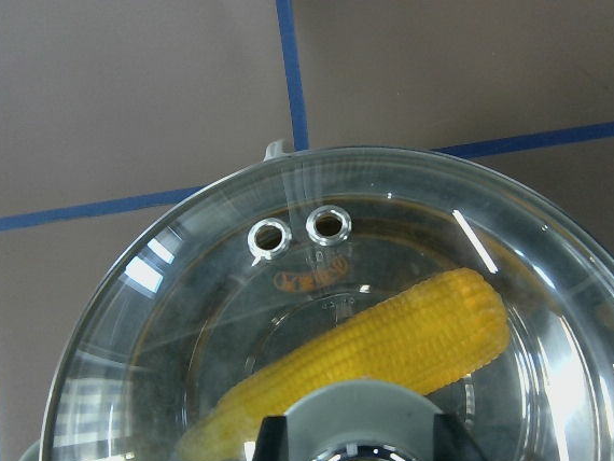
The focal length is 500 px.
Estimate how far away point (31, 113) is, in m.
0.36
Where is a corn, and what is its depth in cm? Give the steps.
Pixel: (431, 334)
Endpoints: (182, 459), (500, 300)
Apparent span = sqrt((500 - 182)**2 + (459 - 300)**2) = 356 px
Physical span ~ 17.4 cm
Distance = focal length * physical span / apparent span = 500 * 17.4 / 356 = 24.4 cm
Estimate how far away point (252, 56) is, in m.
0.35
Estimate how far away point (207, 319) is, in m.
0.25
